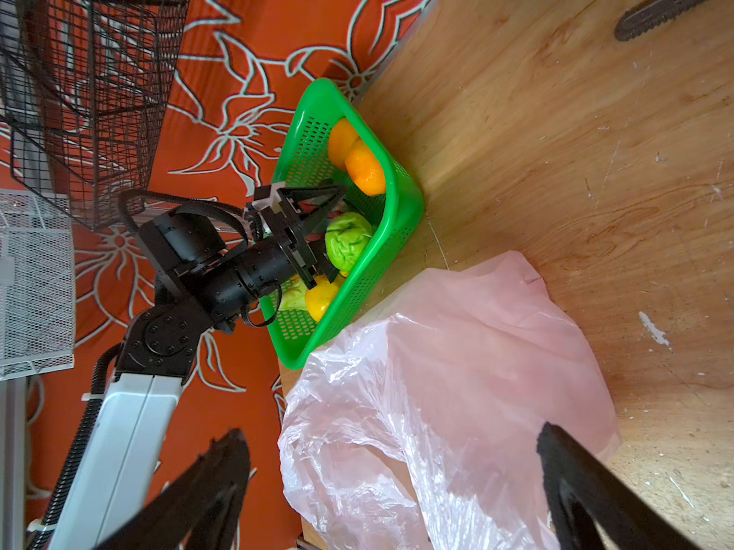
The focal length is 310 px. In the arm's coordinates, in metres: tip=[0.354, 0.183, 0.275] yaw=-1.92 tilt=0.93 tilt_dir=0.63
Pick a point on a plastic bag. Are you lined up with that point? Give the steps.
Plastic bag: at (422, 402)
Where the gripper would land, going straight down: (612, 326)
Offset right in the image ≈ -0.054 m
Offset up in the image ≈ -0.026 m
Image right, in the arm's axes = (cos(yaw), sin(yaw)) = (cos(-1.92), sin(-1.92)) = (-0.342, -0.940)
Image up, in the arm's axes = (-sin(yaw), cos(yaw)) = (0.940, -0.342)
Move = offset right × image right + offset up × image up = -0.054 × (-0.342, -0.940) + (-0.026) × (0.940, -0.342) = (-0.006, 0.060) m
New position = tip + move = (0.354, 0.183) + (-0.006, 0.060) = (0.348, 0.243) m
Length of the move = √((-0.006)² + 0.060²) = 0.060 m
Lined up (within 0.02 m)? 0.060 ≥ 0.02, so no
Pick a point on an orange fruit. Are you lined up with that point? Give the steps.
Orange fruit: at (364, 167)
Where the gripper would land, going straight down: (612, 326)
Offset right in the image ≈ -0.244 m
Offset up in the image ≈ 0.168 m
Image right, in the arm's axes = (cos(yaw), sin(yaw)) = (cos(-1.92), sin(-1.92)) = (-0.342, -0.940)
Image up, in the arm's axes = (-sin(yaw), cos(yaw)) = (0.940, -0.342)
Move = offset right × image right + offset up × image up = -0.244 × (-0.342, -0.940) + 0.168 × (0.940, -0.342) = (0.241, 0.172) m
New position = tip + move = (0.354, 0.183) + (0.241, 0.172) = (0.595, 0.355) m
Length of the move = √(0.241² + 0.172²) = 0.296 m
Lined up (within 0.02 m)? 0.296 ≥ 0.02, so no
